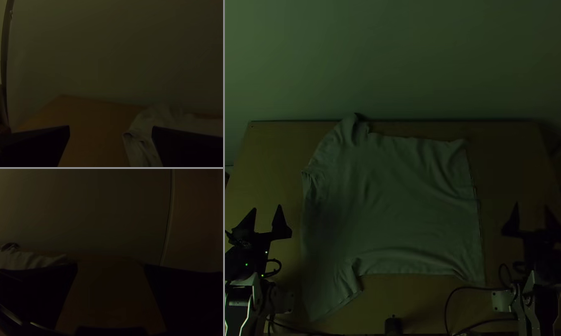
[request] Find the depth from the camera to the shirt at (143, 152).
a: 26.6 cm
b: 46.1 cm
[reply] a
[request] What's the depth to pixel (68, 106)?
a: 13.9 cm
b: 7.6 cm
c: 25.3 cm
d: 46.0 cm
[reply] d
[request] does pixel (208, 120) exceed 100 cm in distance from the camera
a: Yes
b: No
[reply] b
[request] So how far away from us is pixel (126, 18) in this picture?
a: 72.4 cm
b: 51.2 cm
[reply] b
